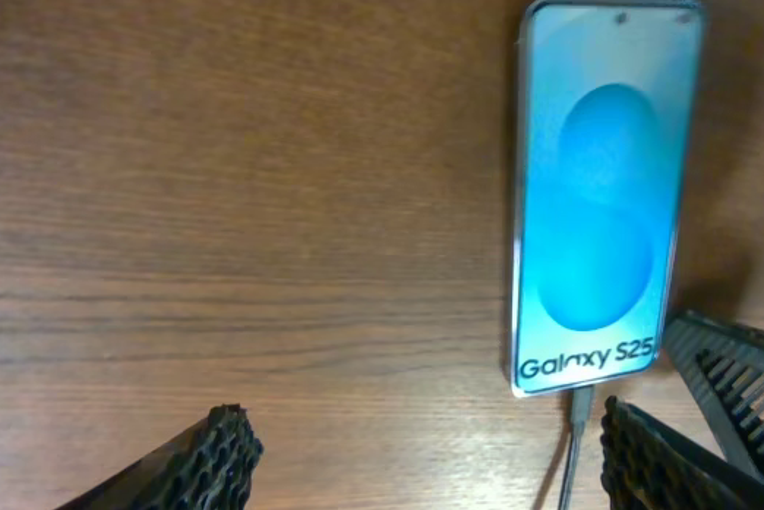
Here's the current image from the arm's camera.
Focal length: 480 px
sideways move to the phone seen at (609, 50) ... 0.061 m to the right.
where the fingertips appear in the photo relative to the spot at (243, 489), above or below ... Above.
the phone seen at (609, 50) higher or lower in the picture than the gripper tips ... Higher.
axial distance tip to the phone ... 0.106 m.
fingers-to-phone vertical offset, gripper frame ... 0.066 m up.
